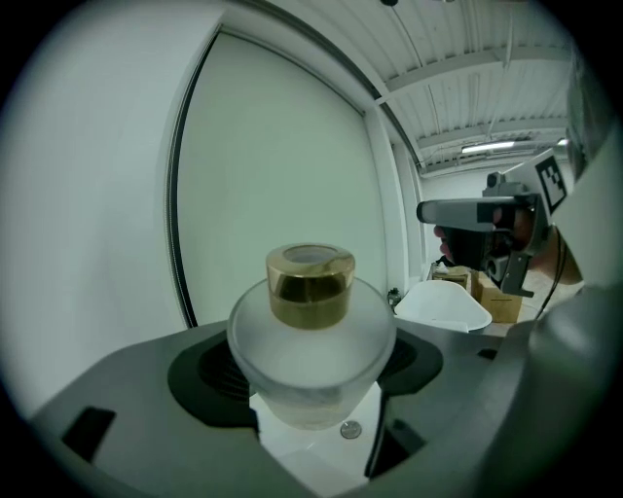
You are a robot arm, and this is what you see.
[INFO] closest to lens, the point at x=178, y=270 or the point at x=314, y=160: the point at x=178, y=270
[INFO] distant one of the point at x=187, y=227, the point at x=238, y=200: the point at x=238, y=200
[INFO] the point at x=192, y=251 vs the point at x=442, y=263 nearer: the point at x=192, y=251
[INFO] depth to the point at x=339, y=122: 88.2 centimeters
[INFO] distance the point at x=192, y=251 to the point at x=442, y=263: 279.3 centimeters
